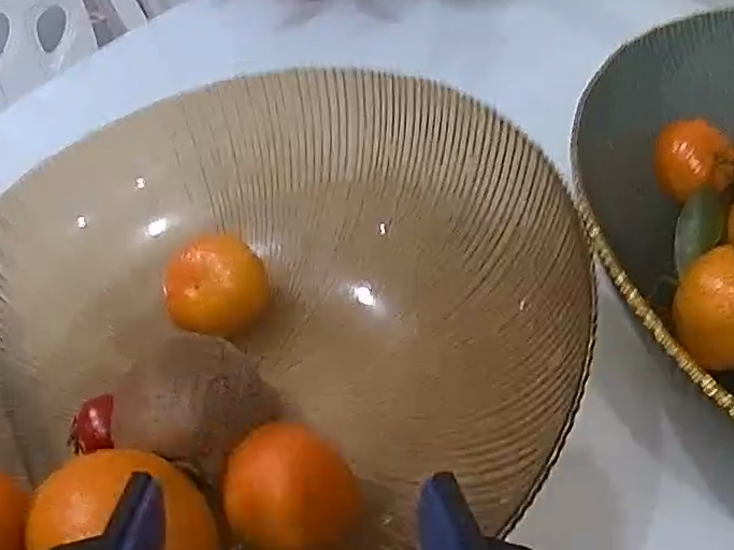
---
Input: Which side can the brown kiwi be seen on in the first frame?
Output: left
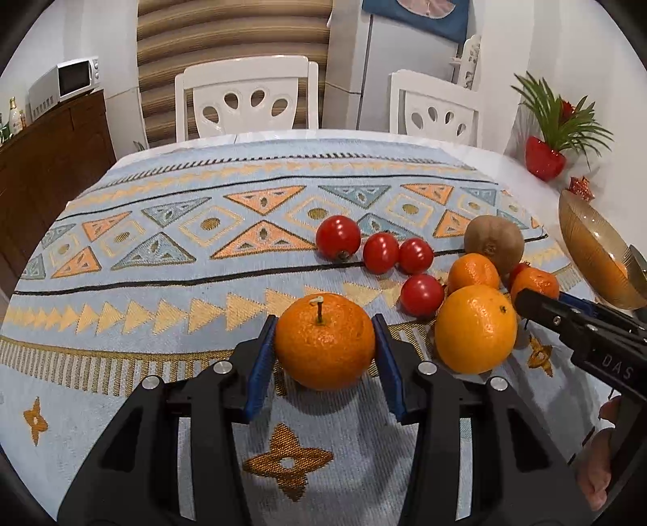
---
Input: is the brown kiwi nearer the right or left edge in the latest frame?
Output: right
